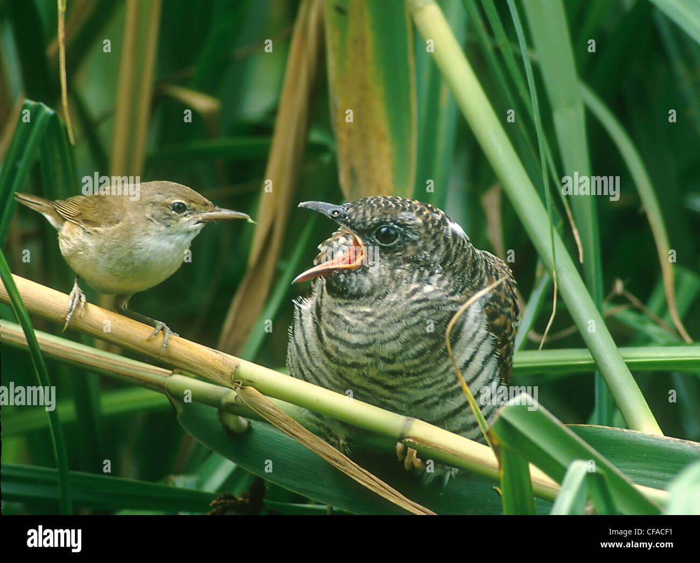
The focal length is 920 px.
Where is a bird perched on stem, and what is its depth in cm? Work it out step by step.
Location: (403, 318)
Opposite edges: (358, 200), (450, 473)
Size in pixels = √((450 − 358)² + (473 − 200)²) = 288 px
Physical size ≈ 15.0 cm
Depth = focal length × physical size ÷ size in pixels = 920 × 15.0 ÷ 288 = 47.9 cm
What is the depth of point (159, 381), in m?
0.419
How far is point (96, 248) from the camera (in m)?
0.441
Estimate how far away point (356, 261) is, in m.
0.471
